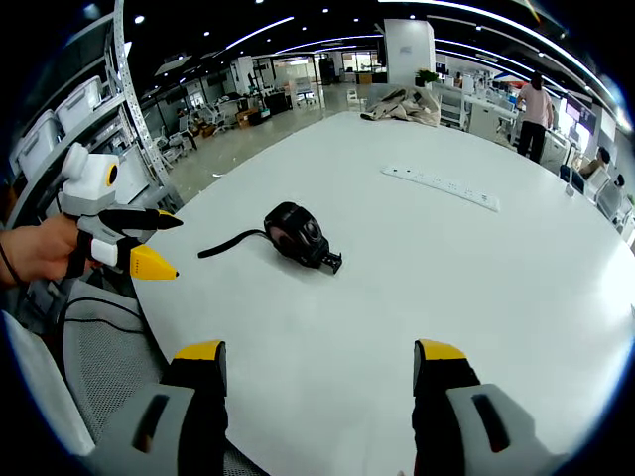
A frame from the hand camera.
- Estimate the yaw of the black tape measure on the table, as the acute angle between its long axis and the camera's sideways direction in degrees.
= 5
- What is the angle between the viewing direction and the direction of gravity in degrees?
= 44
